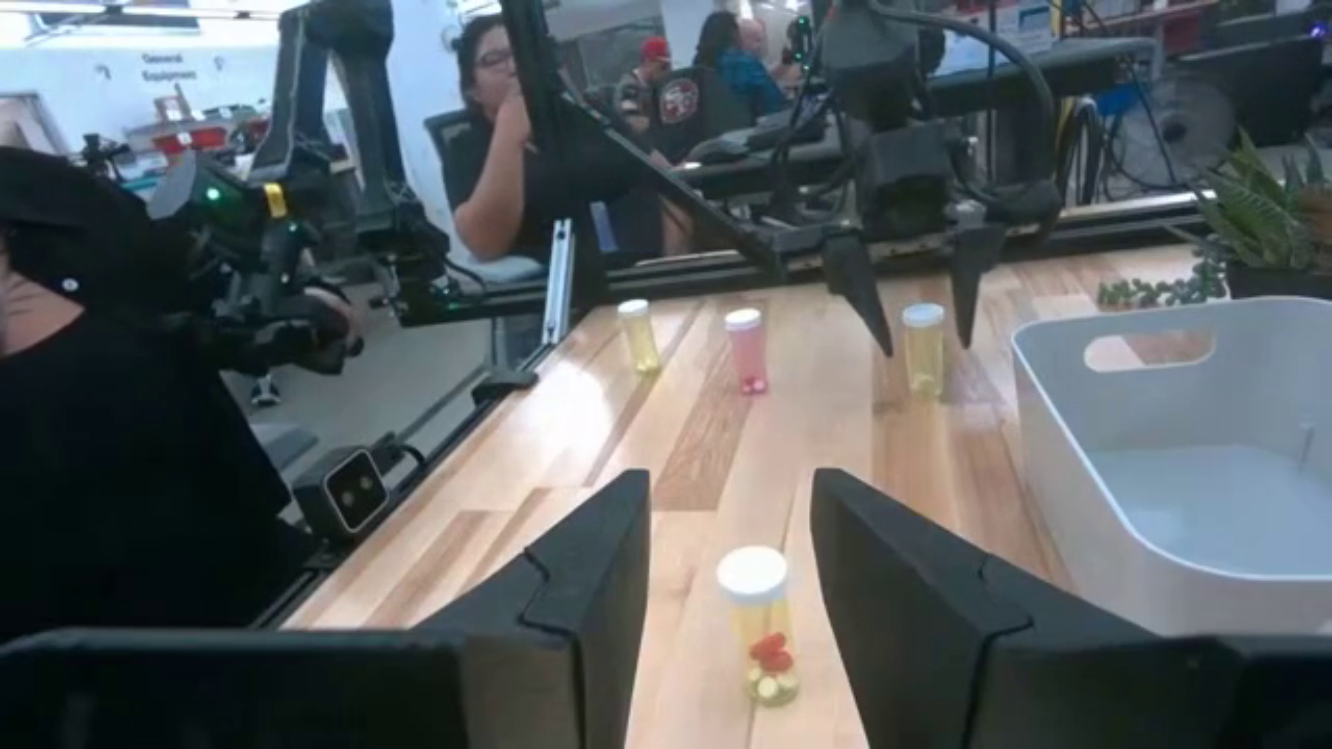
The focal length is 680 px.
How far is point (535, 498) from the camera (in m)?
0.45
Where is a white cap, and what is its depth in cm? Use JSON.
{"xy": [752, 569], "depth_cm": 25.7}
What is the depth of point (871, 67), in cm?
41.6
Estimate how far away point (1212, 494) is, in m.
0.32
